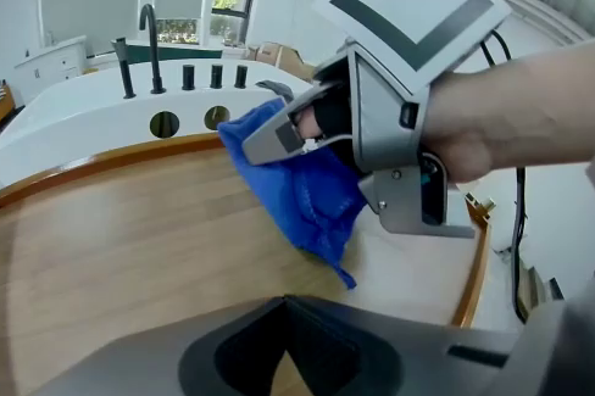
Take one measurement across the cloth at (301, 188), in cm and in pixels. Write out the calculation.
Actual span ≈ 7.0 cm
Opposite edges: (273, 218), (335, 155)
Span in the image = √((335 − 273)² + (218 − 155)²) = 88 px
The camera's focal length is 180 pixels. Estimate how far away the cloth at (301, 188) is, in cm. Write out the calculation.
Distance = focal length × actual span ÷ span in the image = 180 × 7.0 ÷ 88 = 14.3 cm
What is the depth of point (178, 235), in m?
0.128
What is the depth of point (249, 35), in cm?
266.9
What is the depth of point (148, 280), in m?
0.103
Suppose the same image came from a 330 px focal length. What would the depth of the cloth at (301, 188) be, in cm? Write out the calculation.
Distance = focal length × actual span ÷ span in the image = 330 × 7.0 ÷ 88 = 26.2 cm
